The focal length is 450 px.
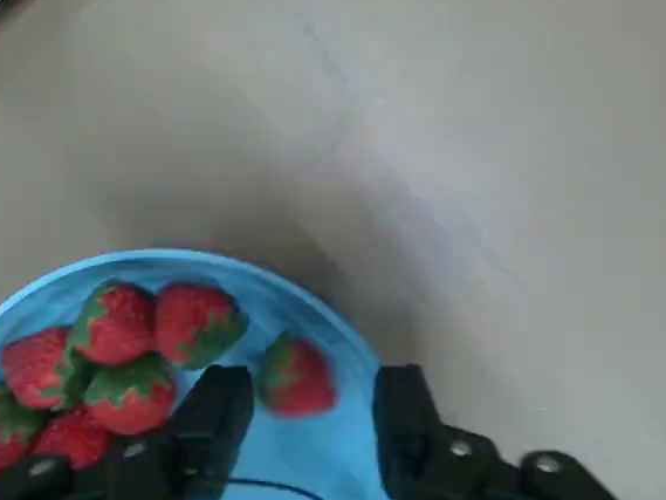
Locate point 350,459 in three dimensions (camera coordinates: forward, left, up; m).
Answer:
(0.201, -0.008, -0.093)

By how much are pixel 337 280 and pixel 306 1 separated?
11.4 cm

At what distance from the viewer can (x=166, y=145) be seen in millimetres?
188

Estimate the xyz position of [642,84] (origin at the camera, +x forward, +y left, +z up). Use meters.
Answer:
(0.178, -0.125, 0.067)

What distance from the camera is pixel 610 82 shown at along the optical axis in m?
0.18

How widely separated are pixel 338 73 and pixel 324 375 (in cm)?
12.3

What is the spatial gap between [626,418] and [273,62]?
0.718 ft

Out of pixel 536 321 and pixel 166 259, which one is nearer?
pixel 166 259

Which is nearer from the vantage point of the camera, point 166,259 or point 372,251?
point 166,259

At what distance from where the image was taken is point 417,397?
0.12 meters

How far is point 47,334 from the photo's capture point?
17.7 centimetres

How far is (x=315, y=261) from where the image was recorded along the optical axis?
193 mm

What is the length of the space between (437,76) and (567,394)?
14.9 centimetres

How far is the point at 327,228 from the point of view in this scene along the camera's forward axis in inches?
7.53

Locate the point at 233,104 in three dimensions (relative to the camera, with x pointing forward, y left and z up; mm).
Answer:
(185, 41, 59)

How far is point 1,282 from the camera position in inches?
7.83

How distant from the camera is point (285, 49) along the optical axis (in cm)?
18.1

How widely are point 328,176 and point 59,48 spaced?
12.0cm

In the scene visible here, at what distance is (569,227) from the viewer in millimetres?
188

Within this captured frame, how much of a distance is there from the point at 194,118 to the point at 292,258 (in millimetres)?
70
